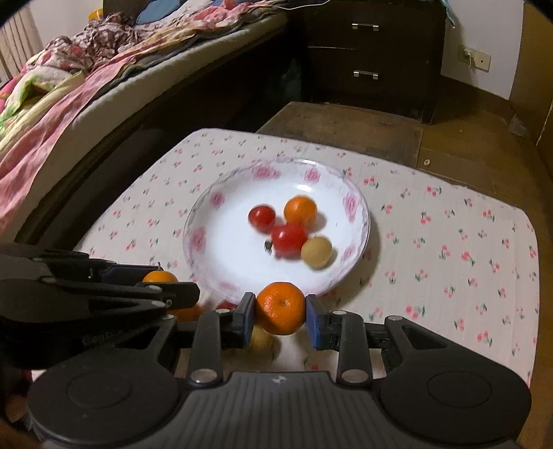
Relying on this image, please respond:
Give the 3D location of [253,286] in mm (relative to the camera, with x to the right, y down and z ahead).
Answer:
(-23, 43, 237)

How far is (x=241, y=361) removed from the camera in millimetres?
205

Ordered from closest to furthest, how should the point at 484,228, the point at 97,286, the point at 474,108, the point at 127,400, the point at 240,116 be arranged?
the point at 127,400 → the point at 97,286 → the point at 484,228 → the point at 240,116 → the point at 474,108

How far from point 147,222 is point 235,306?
7.53 inches

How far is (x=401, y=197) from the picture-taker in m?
0.281

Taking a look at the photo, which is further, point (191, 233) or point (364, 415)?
point (191, 233)

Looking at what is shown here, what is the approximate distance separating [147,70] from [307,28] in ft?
2.211

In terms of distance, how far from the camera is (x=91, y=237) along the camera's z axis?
316 millimetres

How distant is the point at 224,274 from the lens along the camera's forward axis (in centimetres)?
24.3

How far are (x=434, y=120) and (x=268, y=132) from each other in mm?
836

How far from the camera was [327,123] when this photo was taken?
42.1cm

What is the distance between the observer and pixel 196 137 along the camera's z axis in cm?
43.2

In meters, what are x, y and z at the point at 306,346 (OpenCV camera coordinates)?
(0.024, 0.091, 0.205)

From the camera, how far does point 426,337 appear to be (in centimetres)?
7.2

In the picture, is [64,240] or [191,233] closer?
[191,233]

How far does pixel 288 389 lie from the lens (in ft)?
0.173

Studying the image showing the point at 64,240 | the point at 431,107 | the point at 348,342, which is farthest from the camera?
the point at 431,107

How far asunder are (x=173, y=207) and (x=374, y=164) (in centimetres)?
27.3

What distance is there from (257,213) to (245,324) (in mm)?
170

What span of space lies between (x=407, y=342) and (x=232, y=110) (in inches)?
27.41

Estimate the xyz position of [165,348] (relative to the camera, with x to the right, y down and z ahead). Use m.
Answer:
(-0.035, 0.033, 0.069)

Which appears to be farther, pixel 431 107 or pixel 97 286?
pixel 431 107

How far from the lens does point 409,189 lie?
0.923 feet
